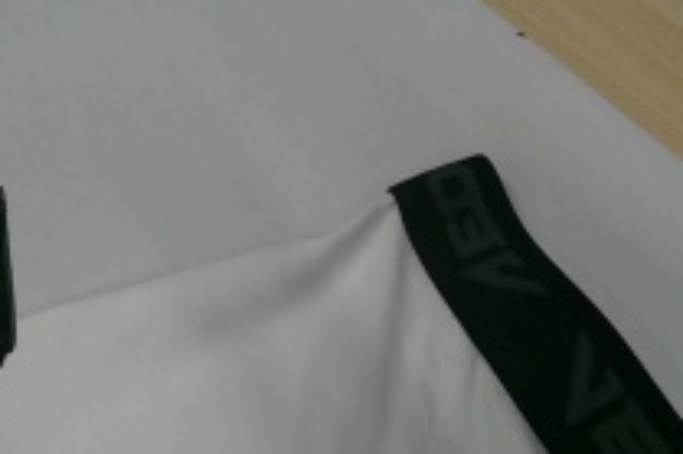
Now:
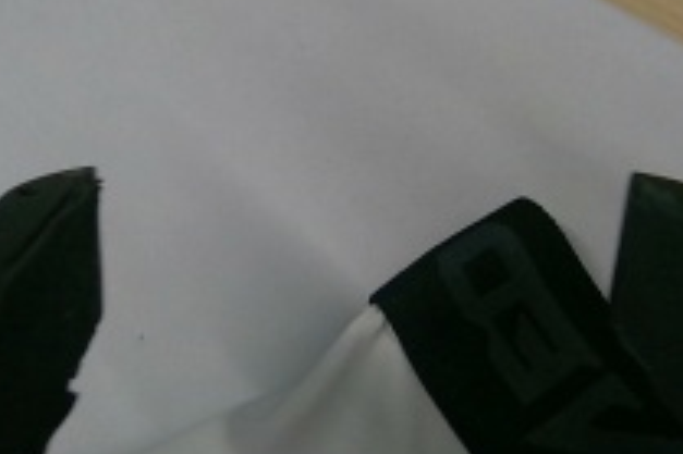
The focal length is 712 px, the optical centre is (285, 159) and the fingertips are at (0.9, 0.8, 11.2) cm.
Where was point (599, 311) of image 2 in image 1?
[510, 217]
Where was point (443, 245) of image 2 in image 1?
[434, 170]
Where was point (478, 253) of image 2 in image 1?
[450, 176]
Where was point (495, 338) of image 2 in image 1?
[451, 222]
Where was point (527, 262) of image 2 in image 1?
[475, 186]
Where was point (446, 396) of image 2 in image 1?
[421, 247]
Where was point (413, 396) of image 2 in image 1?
[403, 245]
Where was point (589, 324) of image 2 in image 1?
[505, 225]
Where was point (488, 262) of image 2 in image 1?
[455, 182]
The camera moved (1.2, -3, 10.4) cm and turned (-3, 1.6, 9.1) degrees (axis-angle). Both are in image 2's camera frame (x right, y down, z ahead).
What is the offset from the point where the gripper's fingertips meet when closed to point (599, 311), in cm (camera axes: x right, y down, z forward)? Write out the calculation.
Same point in image 1: (510, 217)
Lens distortion: small
With the camera's turn undone = (510, 217) rotated by (3, -1.6, -9.1) degrees = (491, 145)
Shift in y = 145 - 311 = -166 px
Pixels from centre = 145 - 159 = -14 px
Depth = (focal length * move down - pixels from centre * move ahead) / shift = (712 * (-3) - (-14) * 10.4) / (-166) = (-2136 - (-145.6)) / (-166) = -1990.4 / (-166) = 12.0 cm
Right of the camera = (x - centre x) * depth / focal length = (599 - 285) * 12.0 / 712 = 5.3 cm
Down from the camera = (y - centre y) * depth / focal length = (311 - 159) * 12.0 / 712 = 2.6 cm
Offset = (right, down, depth) - fingertips = (5.3, 2.6, 12.0) - (0.9, 0.8, 11.2) = (4.4, 1.8, 0.8) cm
Would closing now pinch that exact spot? no
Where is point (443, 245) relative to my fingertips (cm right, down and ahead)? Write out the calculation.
Same point in image 1: (434, 170)
Lens distortion: small
With the camera's turn undone = (434, 170) rotated by (3, -1.6, -9.1) degrees = (411, 111)
Shift in y = 111 - 245 = -134 px
Pixels from centre = 111 - 159 = -48 px
Depth = (focal length * move down - pixels from centre * move ahead) / shift = (712 * (-3) - (-48) * 10.4) / (-134) = (-2136 - (-499.2)) / (-134) = -1636.8 / (-134) = 12.2 cm
Right of the camera = (x - centre x) * depth / focal length = (443 - 285) * 12.2 / 712 = 2.7 cm
Down from the camera = (y - centre y) * depth / focal length = (245 - 159) * 12.2 / 712 = 1.5 cm
Offset = (right, down, depth) - fingertips = (2.7, 1.5, 12.2) - (0.9, 0.8, 11.2) = (1.8, 0.7, 1.0) cm
Would closing now pinch that exact spot? maybe
